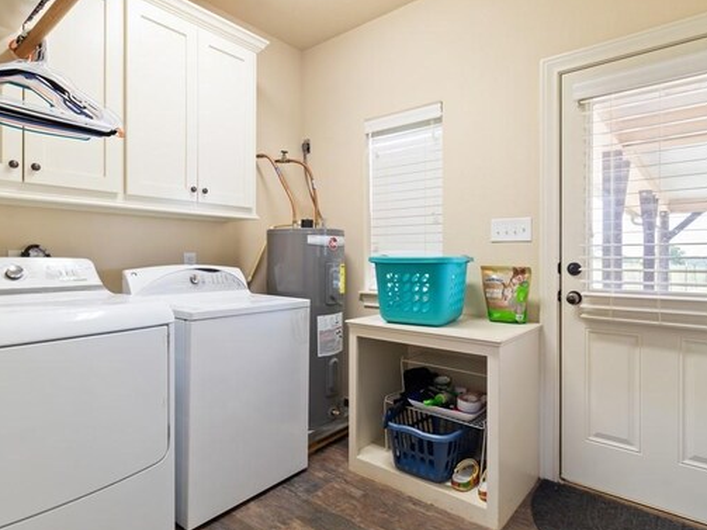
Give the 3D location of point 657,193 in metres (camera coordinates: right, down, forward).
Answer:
(1.28, -0.30, 1.72)

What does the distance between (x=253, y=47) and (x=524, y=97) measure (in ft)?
5.07

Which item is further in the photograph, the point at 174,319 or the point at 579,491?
the point at 579,491

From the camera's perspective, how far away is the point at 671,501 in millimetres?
1706

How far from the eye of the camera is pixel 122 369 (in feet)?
4.50

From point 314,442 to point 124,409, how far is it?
1180mm

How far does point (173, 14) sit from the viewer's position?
202cm

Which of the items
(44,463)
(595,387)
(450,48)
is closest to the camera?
(44,463)

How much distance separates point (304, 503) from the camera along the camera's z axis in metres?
1.83

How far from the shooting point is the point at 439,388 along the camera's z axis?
218 centimetres

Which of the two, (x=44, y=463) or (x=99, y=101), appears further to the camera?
(x=99, y=101)

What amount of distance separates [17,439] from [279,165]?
84.8 inches

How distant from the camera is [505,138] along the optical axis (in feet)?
7.03

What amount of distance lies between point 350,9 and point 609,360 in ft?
7.98

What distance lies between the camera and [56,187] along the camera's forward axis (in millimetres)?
1671

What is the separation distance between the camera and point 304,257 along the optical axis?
2.42 metres

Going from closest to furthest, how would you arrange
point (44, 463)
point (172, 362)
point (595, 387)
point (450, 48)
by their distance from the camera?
1. point (44, 463)
2. point (172, 362)
3. point (595, 387)
4. point (450, 48)

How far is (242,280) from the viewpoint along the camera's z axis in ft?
7.75

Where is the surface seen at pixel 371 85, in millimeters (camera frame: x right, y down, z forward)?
(120, -1169, 2681)

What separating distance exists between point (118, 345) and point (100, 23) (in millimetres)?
1389

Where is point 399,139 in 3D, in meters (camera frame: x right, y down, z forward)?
(0.29, -0.79, 2.61)

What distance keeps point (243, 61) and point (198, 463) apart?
208cm

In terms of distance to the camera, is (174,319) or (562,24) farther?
(562,24)
